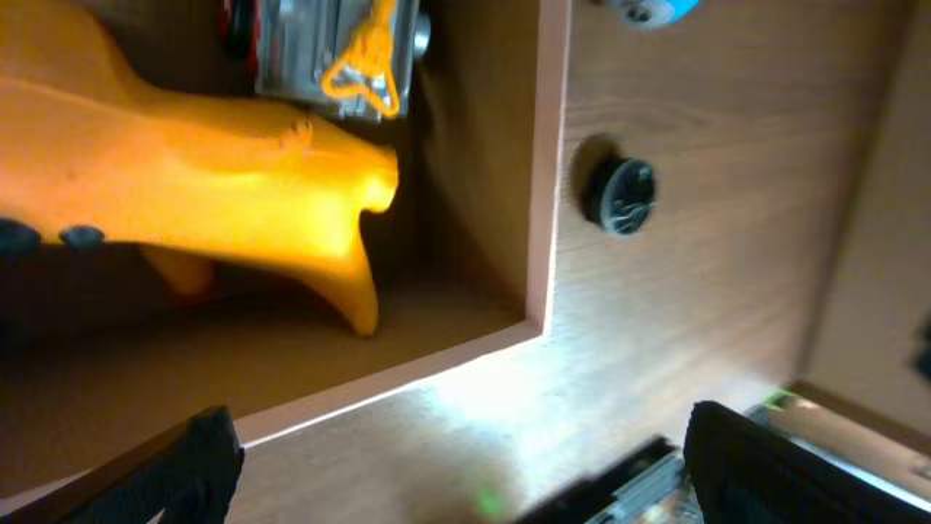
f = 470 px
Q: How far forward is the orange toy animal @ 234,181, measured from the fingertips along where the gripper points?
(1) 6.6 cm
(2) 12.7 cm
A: (1)
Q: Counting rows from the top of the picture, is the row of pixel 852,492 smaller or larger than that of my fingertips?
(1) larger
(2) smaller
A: (1)
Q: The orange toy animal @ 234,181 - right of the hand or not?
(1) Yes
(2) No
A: (2)
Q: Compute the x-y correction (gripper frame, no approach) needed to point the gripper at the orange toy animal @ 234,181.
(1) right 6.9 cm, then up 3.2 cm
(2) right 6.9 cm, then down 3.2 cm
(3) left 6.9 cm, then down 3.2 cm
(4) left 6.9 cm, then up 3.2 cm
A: (4)
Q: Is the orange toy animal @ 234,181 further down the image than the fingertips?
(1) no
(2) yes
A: (1)
